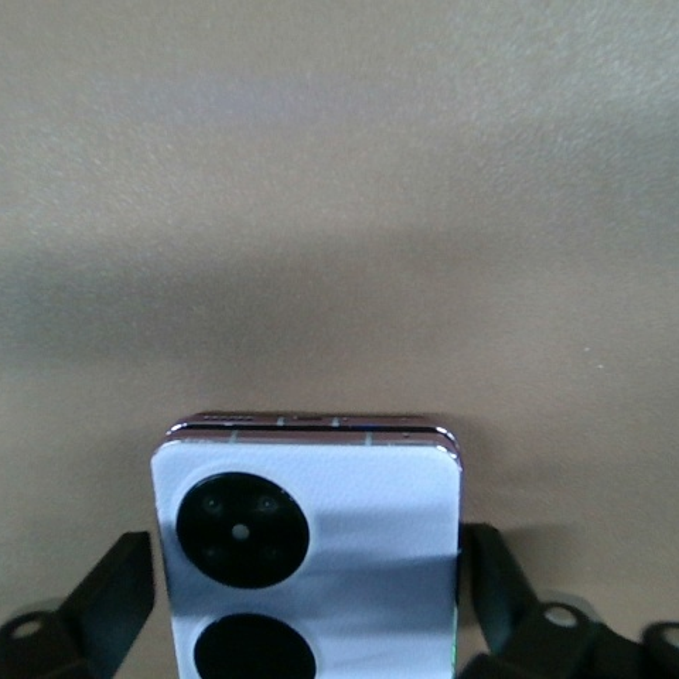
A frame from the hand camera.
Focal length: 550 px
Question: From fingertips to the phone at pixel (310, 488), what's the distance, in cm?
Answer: 4.6cm

